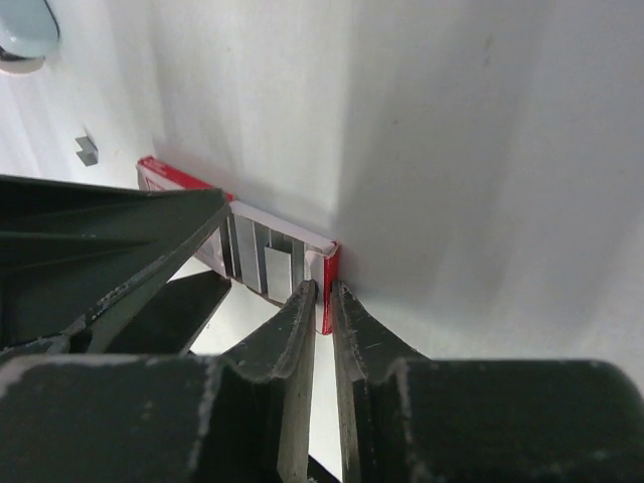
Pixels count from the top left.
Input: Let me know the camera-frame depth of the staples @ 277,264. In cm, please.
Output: 15.6
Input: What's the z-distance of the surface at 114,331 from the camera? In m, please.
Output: 0.111
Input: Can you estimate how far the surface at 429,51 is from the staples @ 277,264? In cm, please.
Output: 9.3
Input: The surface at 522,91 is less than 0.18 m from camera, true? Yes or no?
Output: Yes
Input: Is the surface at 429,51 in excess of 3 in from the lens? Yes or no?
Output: Yes
